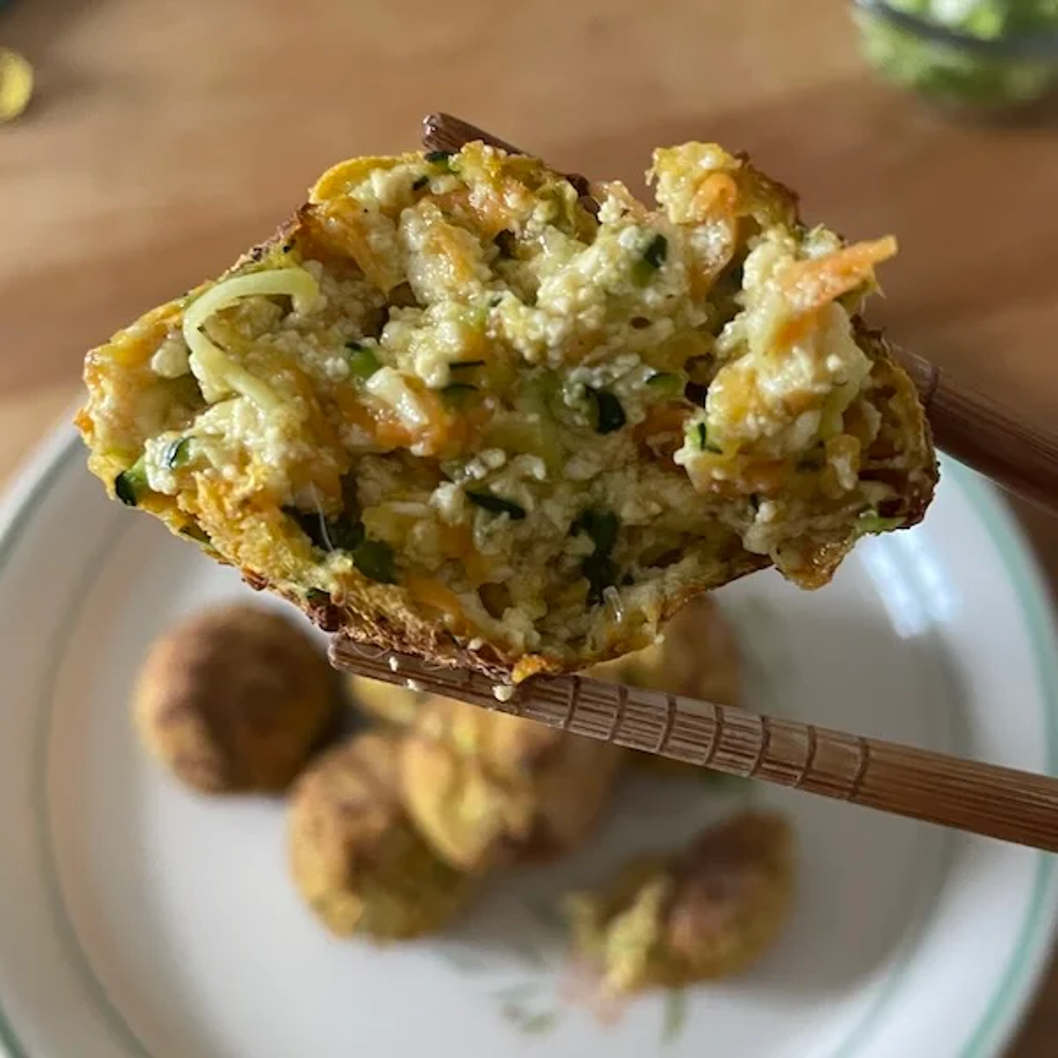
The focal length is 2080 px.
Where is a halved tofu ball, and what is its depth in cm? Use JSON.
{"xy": [515, 404], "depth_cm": 12.7}
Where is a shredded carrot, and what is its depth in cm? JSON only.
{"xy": [833, 274], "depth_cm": 12.0}
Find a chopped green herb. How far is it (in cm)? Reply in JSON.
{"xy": [600, 554], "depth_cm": 12.8}
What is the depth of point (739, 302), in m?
0.126
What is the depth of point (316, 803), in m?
0.192
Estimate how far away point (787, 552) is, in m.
0.127
